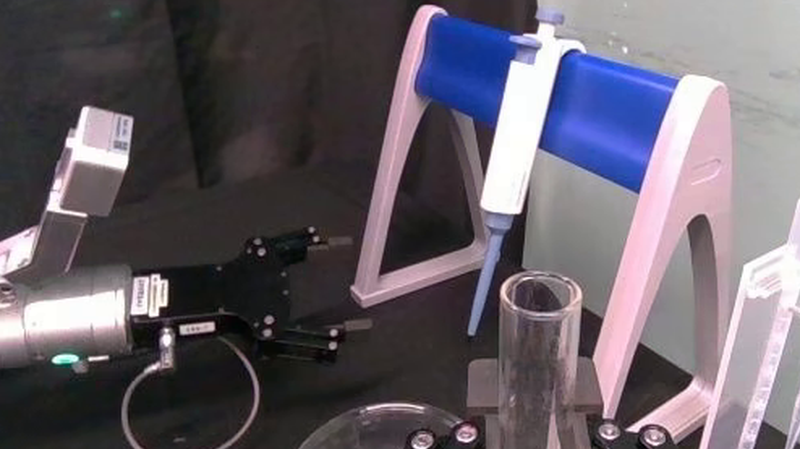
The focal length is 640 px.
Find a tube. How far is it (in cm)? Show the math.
Location: (528, 415)
Endpoints: (499, 390), (574, 392)
Span in the image = sqrt((574 - 499)**2 + (392 - 390)**2) = 75 px
Physical span ~ 1.7 cm
Depth = focal length * physical span / span in the image = 640 * 1.7 / 75 = 14.5 cm
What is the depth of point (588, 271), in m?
1.039
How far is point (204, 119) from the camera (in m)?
0.809
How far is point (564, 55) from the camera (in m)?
0.425
